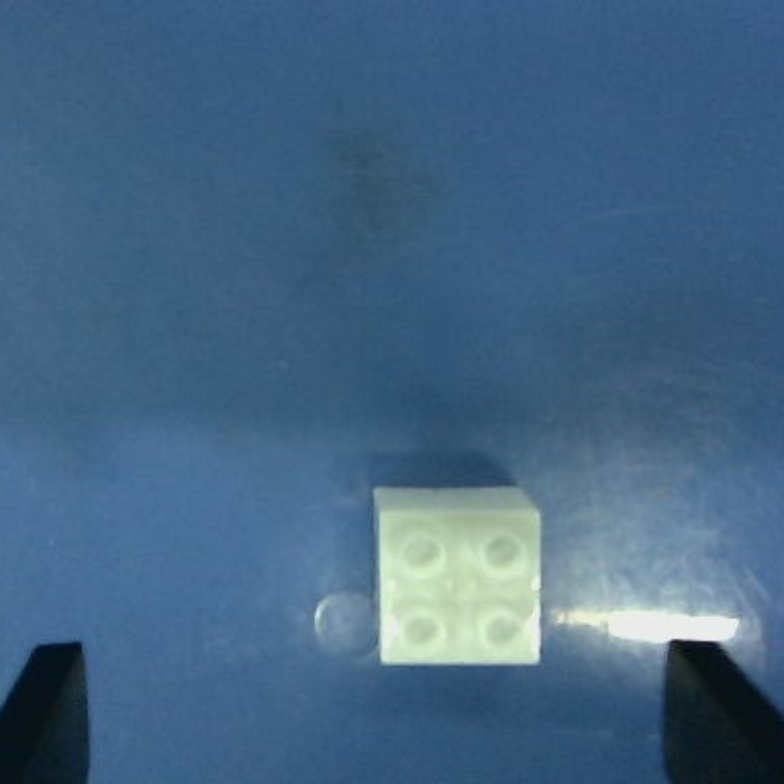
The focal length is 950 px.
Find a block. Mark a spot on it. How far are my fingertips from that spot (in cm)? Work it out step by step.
Where the fingertips would meet: at (378, 654), depth ≈ 16.0 cm
Block: at (456, 546), depth ≈ 21.6 cm
Ahead = object depth − fingertip depth = 21.6 − 16.0 = 5.6 cm
Right of the fingertips ≈ 2.2 cm
Down from the fingertips ≈ -0.5 cm
Distance = √(ahead² + right² + down²) = √(5.6² + 2.2² + (-0.5)²) = 6.0 cm
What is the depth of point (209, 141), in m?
0.232
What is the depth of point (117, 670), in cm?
24.6
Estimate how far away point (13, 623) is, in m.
0.246
